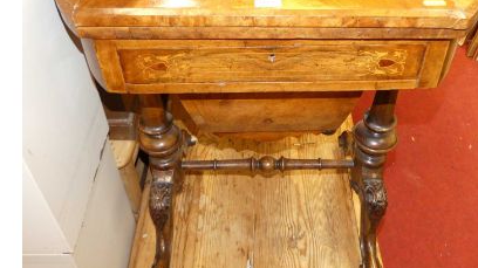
Q: In the actual world, pixel (x=373, y=155) is how far from the drawer located at (x=267, y=64)?
A: 442 millimetres
Q: is pixel (x=373, y=155) further away than 1000 millimetres from cam
(yes/no)
A: yes
Q: Is pixel (x=202, y=103) farther from the camera than pixel (x=279, y=73)? (yes/no)
A: yes
Q: The drawer located at (x=267, y=64) closer than 600 millimetres to the lens? (yes/no)
A: no
Q: i need the depth for pixel (x=252, y=33)
A: 1111 millimetres
Q: How far off is pixel (x=202, y=103) from the polished table top located at (x=272, y=22)?
A: 376 millimetres
